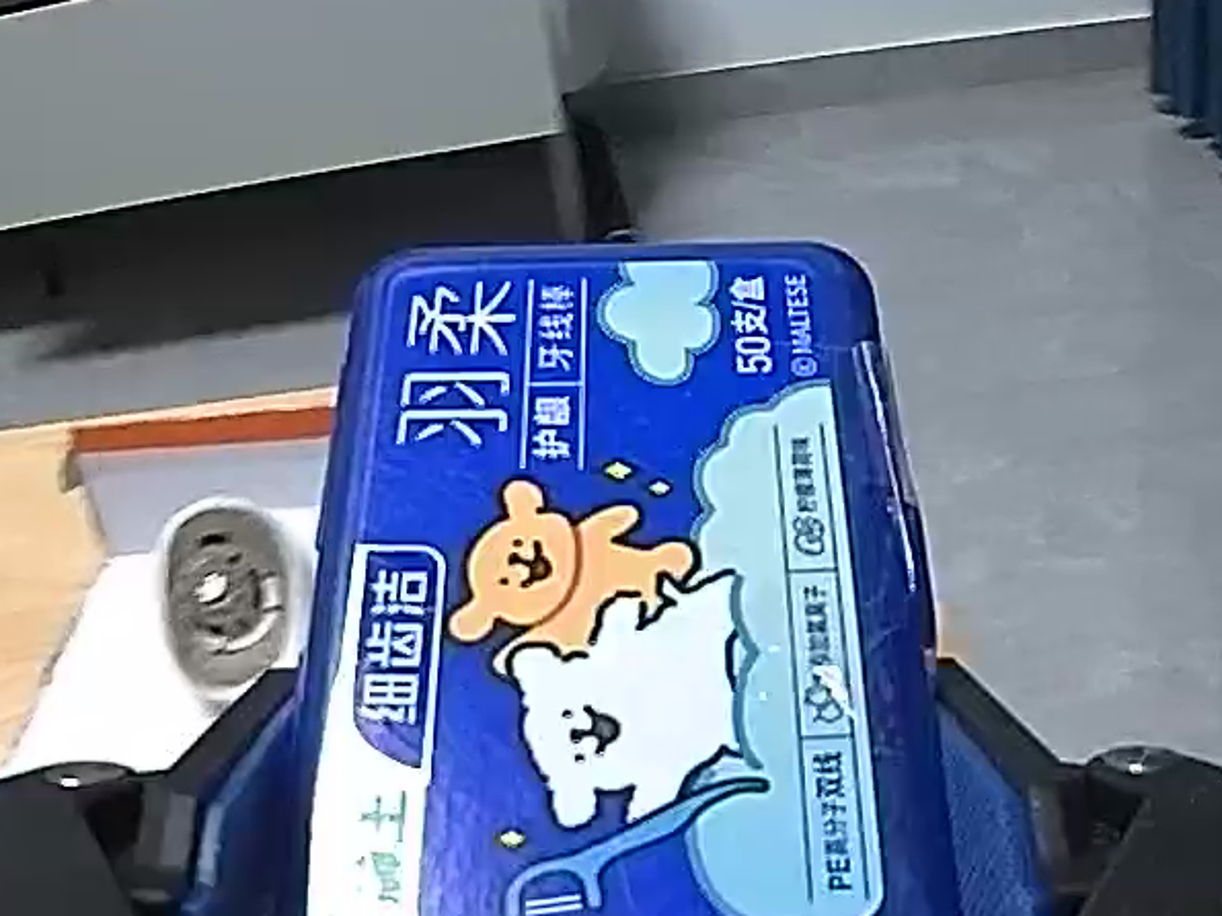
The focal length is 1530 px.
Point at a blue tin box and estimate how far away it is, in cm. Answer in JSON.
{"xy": [619, 779], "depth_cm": 12.0}
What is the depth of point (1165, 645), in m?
0.97
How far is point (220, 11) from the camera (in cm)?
134.9
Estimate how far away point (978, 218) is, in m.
1.62
